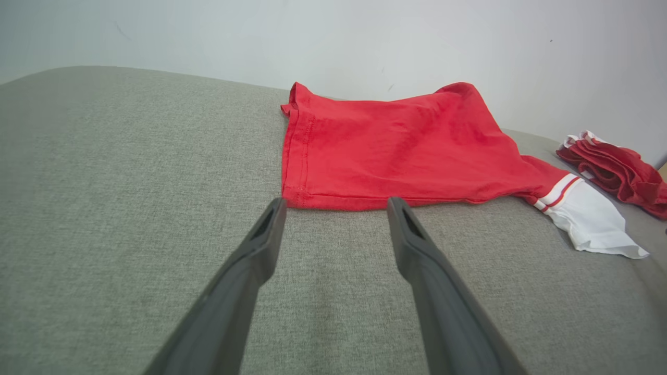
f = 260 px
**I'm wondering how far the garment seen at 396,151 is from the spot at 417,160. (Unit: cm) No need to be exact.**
3 cm

